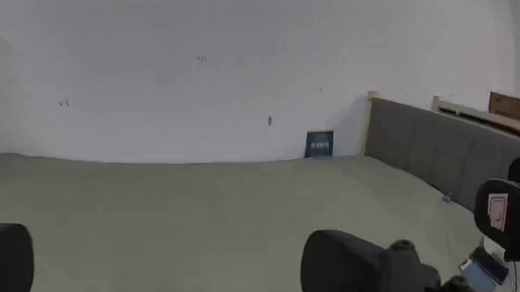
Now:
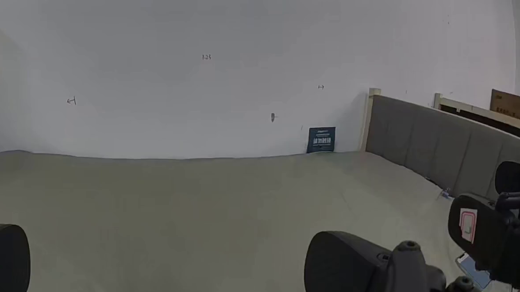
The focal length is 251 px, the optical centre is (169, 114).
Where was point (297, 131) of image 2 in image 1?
[294, 136]
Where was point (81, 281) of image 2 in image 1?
[68, 290]
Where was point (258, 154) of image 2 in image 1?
[255, 158]
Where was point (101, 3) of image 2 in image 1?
[95, 4]
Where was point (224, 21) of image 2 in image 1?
[220, 22]
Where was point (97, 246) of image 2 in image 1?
[86, 254]
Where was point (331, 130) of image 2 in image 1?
[329, 135]
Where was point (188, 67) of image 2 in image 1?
[183, 69]
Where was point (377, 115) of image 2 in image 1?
[376, 119]
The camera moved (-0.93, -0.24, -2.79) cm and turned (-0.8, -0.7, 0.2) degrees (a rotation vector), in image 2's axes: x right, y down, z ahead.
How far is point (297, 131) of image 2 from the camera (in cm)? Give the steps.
Match in image 1: (294, 136)
Lens distortion: too large to triangulate
Depth ≈ 116.6 cm
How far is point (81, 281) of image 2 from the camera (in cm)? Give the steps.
Match in image 1: (68, 290)
Lens distortion: too large to triangulate
Depth ≈ 42.2 cm
